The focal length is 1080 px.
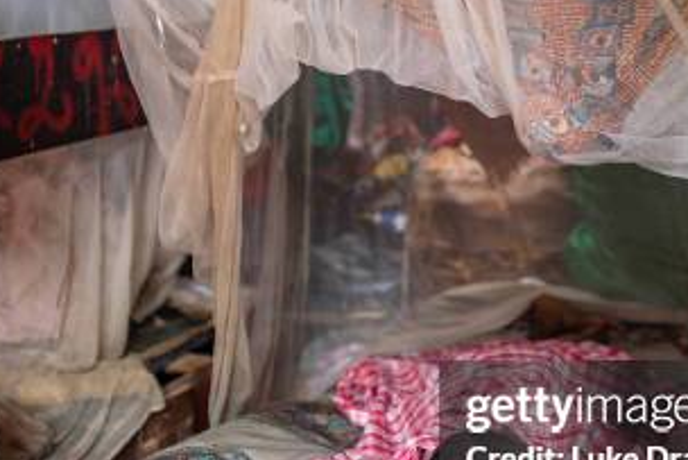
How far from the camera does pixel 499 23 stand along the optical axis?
1886mm

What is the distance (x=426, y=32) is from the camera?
204 cm

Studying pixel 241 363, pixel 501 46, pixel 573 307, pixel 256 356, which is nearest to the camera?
pixel 501 46

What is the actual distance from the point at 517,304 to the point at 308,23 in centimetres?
227

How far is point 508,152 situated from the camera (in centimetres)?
451

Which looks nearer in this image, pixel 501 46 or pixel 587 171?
pixel 501 46

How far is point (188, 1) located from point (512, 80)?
27.6 inches

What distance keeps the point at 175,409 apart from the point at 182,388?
70 mm

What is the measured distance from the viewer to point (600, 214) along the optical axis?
4.56m

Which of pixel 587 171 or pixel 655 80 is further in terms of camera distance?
pixel 587 171

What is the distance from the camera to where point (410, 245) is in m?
4.53

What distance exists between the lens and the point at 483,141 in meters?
4.45

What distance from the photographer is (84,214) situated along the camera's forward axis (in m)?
3.23

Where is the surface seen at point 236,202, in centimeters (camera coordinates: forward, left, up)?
(233, 23, 6)

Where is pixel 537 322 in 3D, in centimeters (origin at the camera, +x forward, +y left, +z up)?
(409, -73, -35)

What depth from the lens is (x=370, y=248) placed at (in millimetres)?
4501

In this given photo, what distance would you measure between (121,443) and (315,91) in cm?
170

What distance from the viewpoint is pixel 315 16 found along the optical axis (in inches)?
80.5

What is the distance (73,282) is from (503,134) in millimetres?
2006

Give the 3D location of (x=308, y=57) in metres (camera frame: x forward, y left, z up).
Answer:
(2.09, 0.07, 0.33)

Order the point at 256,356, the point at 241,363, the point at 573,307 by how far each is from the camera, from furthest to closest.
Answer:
the point at 573,307 → the point at 256,356 → the point at 241,363

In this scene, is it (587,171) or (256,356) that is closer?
(256,356)

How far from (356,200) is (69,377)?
1.75 meters
